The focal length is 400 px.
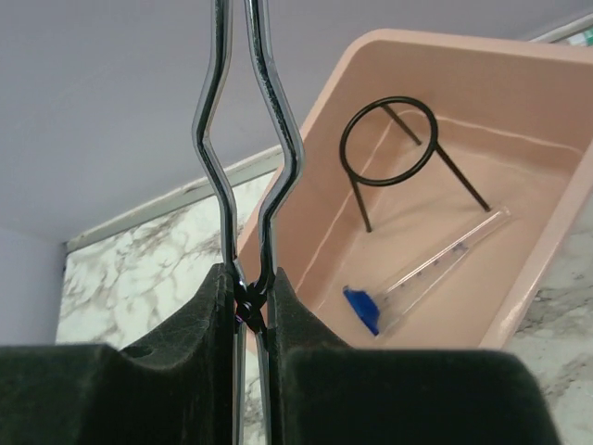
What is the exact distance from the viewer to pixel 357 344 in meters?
0.409

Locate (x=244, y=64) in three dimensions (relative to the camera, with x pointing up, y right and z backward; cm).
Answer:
(17.1, -5.7, -43.4)

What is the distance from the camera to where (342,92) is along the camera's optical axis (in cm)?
35.9

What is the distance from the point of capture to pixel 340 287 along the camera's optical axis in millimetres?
441

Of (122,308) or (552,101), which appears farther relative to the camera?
(122,308)

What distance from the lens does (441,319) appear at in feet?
1.260

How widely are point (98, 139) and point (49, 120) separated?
62 millimetres

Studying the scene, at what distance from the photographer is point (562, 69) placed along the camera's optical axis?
27.2 cm

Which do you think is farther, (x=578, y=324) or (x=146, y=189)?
(x=146, y=189)

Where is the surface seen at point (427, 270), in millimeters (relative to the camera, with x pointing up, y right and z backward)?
(-47, 128, -405)

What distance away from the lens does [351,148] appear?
401mm

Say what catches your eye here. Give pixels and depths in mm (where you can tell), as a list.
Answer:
- black wire ring tripod (388,144)
- blue cap (359,309): 384 mm
- clear tube (437,265)

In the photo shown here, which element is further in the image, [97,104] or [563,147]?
[97,104]

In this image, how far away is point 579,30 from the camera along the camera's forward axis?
0.422m

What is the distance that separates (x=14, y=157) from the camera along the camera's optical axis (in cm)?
52.6

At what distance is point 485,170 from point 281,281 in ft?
1.149

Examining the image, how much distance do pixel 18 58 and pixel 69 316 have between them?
459mm

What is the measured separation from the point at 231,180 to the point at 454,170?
338mm
